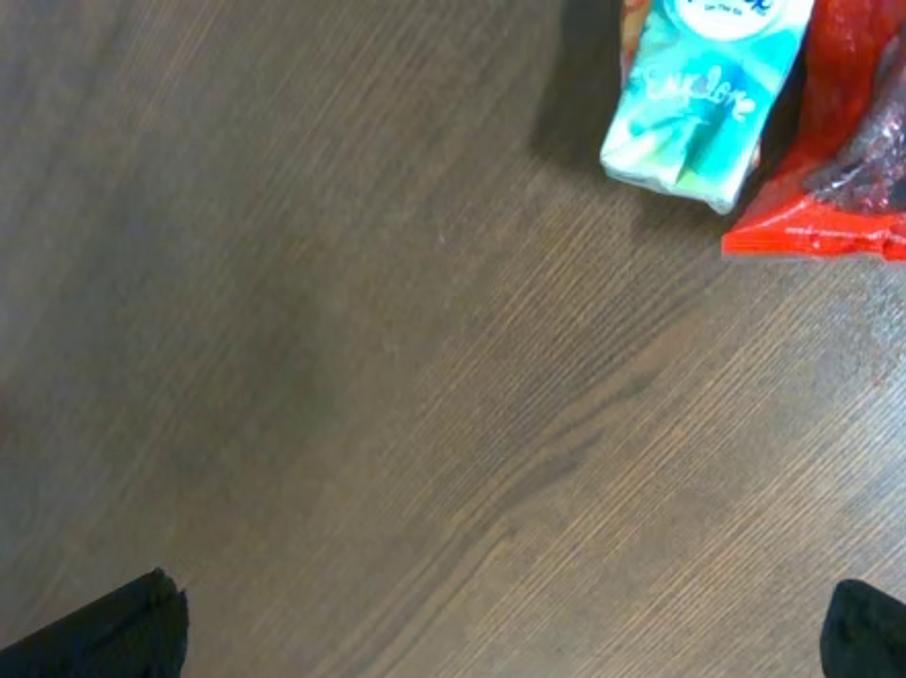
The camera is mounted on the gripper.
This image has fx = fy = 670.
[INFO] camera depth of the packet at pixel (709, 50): 23.4 centimetres.
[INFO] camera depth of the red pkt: 22.3 centimetres.
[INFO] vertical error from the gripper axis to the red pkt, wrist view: Up 3.2 centimetres.
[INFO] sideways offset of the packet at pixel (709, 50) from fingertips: Right 7.2 centimetres.
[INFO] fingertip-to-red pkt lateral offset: Right 12.8 centimetres.
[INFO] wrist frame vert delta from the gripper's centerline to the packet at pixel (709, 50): Up 7.6 centimetres.
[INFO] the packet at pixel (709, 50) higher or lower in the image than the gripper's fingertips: Higher.
